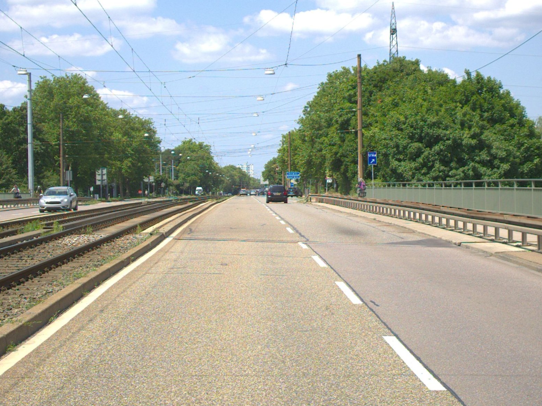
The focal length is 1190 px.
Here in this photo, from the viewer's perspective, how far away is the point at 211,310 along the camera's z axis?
46.0 ft

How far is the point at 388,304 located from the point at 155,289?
11.6ft

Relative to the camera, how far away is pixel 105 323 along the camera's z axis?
1275 cm

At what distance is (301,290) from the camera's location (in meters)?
16.3

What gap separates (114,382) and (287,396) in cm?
149

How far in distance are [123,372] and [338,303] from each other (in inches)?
218

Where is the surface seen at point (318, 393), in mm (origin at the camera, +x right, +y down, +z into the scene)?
(345, 1374, 8621)

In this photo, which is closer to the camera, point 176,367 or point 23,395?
point 23,395

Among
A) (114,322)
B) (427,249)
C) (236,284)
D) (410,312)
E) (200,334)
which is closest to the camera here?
(200,334)

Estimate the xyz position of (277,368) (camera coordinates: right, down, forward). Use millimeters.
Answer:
(56, 1356, 9795)

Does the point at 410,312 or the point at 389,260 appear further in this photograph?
the point at 389,260

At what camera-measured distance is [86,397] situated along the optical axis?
27.7ft

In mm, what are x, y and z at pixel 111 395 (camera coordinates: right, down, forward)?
(-1149, 1381, 8535)

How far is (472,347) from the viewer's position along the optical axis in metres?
11.1

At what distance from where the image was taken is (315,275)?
735 inches

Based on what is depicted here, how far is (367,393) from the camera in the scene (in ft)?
27.9

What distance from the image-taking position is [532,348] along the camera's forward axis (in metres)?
11.1

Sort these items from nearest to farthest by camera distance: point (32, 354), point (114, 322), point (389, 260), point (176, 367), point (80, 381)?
point (80, 381)
point (176, 367)
point (32, 354)
point (114, 322)
point (389, 260)

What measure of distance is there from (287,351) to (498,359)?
73.6 inches

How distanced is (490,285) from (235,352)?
795 centimetres

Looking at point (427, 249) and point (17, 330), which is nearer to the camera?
point (17, 330)

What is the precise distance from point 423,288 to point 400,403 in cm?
882

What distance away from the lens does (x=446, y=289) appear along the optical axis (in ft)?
55.8
